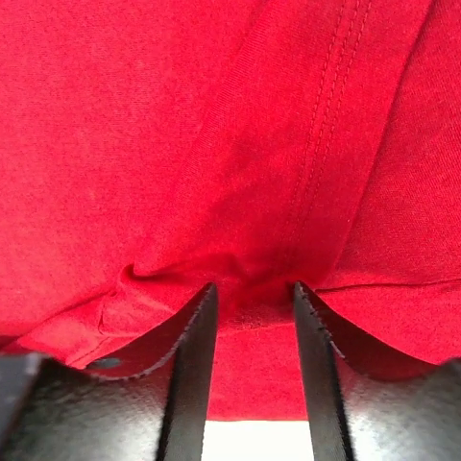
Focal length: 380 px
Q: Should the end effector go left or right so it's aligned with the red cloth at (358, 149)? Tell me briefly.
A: It's right for the red cloth at (358, 149).
